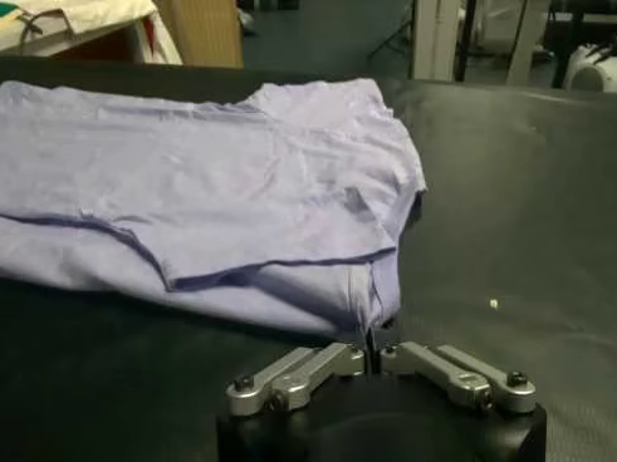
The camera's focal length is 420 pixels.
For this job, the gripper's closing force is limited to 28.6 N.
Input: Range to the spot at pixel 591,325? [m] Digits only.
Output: 0.237
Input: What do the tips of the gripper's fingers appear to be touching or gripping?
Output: They appear to be at the edge of the pale purple fabric.
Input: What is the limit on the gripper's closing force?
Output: 28.6 N
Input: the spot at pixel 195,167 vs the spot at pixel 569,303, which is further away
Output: spot at pixel 195,167
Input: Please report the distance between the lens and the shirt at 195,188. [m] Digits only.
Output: 0.373
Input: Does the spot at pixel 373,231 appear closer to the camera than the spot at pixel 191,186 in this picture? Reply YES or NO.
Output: YES
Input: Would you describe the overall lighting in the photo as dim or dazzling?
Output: Dim
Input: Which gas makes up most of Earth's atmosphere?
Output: Nitrogen
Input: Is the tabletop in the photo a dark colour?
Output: Yes, the tabletop is dark.
